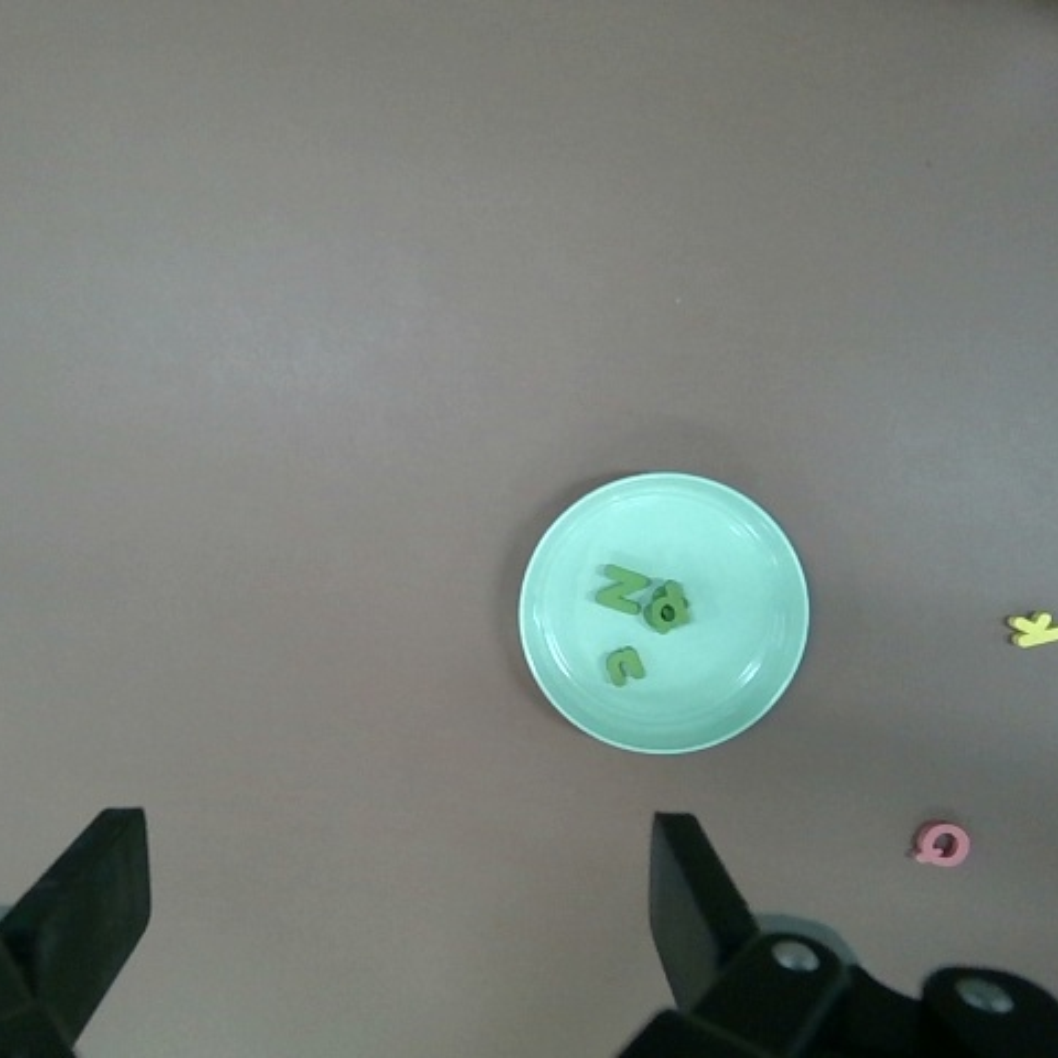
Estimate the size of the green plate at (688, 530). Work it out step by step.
Physical span ≈ 19.8 cm
Edge pixels: (521, 613), (807, 613)
Span in the image = 807 - 521 = 286 px
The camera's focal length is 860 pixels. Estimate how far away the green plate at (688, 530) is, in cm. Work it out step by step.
Depth = focal length · physical span / span in the image = 860 · 19.8 / 286 = 59.5 cm
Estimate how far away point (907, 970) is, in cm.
63.6
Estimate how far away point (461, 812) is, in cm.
65.5
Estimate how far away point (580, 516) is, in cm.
60.8
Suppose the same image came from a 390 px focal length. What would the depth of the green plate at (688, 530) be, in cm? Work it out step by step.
Depth = focal length · physical span / span in the image = 390 · 19.8 / 286 = 27.0 cm
